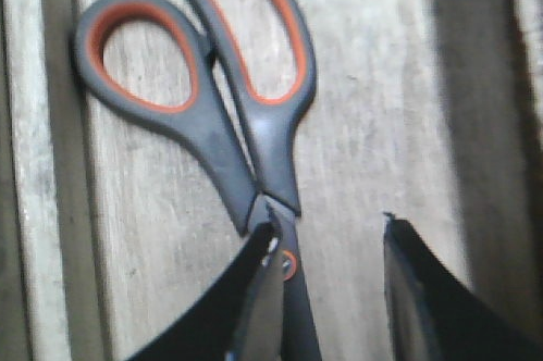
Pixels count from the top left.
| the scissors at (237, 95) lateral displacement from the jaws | Left 4 cm |
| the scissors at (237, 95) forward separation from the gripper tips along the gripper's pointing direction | 9 cm |
